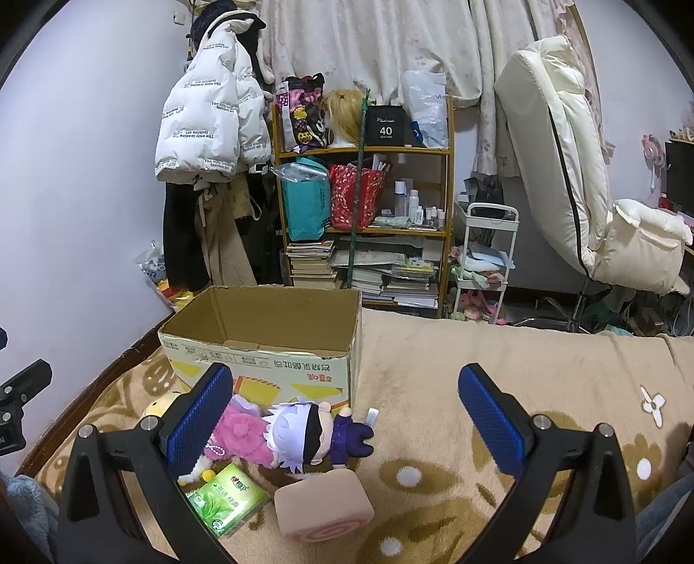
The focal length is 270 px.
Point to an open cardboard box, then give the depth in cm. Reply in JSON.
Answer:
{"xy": [265, 343], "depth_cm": 42.5}

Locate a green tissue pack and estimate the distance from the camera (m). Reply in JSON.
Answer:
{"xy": [230, 499], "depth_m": 0.178}

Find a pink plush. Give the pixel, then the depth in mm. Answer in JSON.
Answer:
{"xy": [241, 436], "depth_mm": 232}

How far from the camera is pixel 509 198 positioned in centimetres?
105.3

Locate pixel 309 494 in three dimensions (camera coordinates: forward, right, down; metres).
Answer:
(0.173, -0.030, 0.172)

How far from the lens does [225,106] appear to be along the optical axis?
0.664m

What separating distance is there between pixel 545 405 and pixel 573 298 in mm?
1382

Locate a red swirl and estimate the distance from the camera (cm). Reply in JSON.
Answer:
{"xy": [325, 508], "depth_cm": 16.0}

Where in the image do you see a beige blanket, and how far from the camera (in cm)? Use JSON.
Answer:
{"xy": [499, 360], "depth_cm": 37.1}

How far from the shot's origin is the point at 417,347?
42.0cm

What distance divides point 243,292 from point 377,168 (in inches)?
29.79

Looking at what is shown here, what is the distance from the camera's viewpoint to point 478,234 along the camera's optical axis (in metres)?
1.039

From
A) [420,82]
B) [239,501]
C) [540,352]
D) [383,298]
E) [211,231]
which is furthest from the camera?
[383,298]

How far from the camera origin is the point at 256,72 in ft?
2.805

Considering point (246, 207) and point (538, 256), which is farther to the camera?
point (538, 256)

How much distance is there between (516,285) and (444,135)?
2.997ft

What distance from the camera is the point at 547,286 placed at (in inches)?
47.55

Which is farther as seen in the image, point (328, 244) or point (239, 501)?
point (328, 244)

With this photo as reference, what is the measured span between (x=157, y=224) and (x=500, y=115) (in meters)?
1.605

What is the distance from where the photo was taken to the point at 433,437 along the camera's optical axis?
26.7 cm

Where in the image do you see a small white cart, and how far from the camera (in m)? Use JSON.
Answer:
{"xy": [488, 260], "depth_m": 0.882}

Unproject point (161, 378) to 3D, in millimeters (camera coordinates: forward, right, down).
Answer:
(364, -319, 157)

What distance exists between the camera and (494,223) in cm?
76.4
